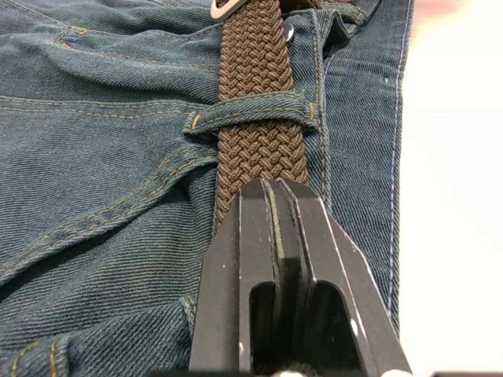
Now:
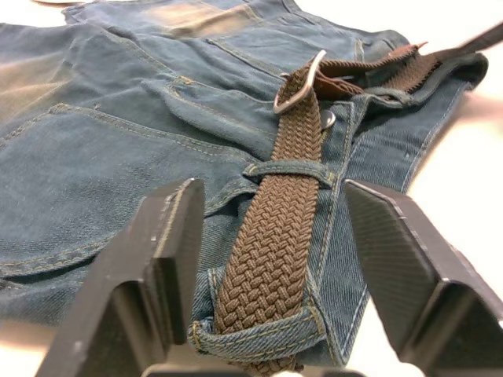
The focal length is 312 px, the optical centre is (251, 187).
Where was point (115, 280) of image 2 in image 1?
on the gripper
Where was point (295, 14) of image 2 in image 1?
out of view
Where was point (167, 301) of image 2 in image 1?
on the gripper
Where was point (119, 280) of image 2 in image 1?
on the gripper
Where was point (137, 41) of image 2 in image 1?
out of view
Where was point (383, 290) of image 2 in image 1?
on the gripper
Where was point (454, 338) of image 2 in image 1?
on the gripper
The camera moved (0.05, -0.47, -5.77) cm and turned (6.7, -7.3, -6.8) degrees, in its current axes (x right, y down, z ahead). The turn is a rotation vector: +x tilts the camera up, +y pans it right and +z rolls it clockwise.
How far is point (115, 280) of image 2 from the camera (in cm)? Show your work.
Same point in image 1: it moves with the camera, so can't triangulate
Depth ≈ 5.4 cm
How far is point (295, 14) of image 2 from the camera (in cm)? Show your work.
Same point in image 1: out of view, so can't triangulate
Depth ≈ 40.0 cm
